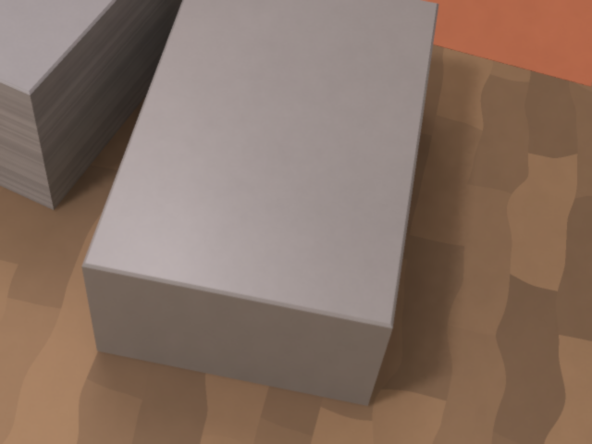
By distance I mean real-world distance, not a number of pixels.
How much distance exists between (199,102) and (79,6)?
0.051m

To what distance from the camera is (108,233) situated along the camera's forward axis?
0.883ft

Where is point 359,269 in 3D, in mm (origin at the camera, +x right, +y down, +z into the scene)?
(18, 13, 269)

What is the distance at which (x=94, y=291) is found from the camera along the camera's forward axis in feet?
0.895

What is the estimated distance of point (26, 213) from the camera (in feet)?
1.086

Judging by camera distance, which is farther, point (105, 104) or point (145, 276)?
point (105, 104)

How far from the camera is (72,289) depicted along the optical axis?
315mm

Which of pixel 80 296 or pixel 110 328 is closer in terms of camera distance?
pixel 110 328

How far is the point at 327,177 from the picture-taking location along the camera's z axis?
28.7cm

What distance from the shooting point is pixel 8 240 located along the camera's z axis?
32.4 centimetres

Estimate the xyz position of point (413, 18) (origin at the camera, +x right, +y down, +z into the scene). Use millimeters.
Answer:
(40, -69, 330)

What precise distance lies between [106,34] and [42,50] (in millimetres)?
27

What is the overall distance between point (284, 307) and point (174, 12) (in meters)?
0.146

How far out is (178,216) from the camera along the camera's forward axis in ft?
0.900

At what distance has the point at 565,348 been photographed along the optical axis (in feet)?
1.039

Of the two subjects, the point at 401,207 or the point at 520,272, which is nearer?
the point at 401,207

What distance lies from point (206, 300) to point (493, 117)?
0.160 metres
